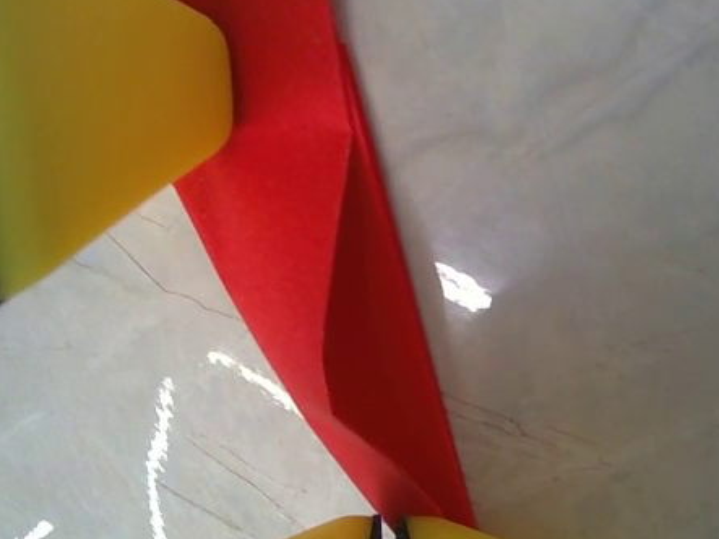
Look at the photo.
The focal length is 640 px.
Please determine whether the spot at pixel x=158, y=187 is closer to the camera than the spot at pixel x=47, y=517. yes
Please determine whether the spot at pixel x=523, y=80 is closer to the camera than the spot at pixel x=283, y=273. yes
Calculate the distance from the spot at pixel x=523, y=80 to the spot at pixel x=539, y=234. 16 millimetres
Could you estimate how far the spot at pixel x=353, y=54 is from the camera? 76 millimetres
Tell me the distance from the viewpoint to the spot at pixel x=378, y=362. 86 millimetres
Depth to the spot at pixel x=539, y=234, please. 70 millimetres
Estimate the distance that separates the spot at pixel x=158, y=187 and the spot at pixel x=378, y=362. 36 millimetres
